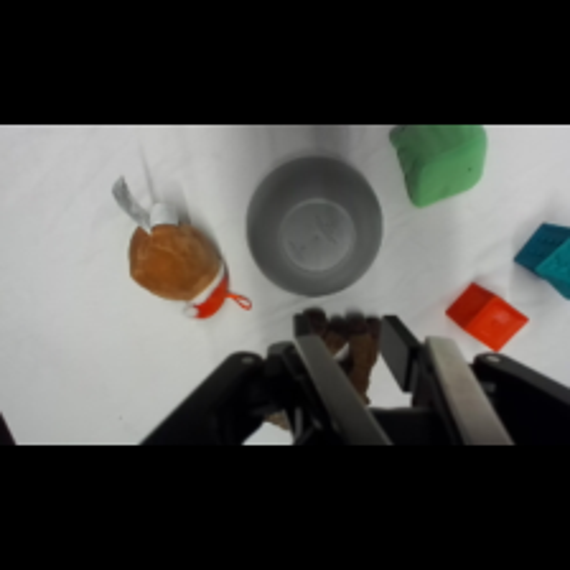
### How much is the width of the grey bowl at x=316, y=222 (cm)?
15.5 centimetres

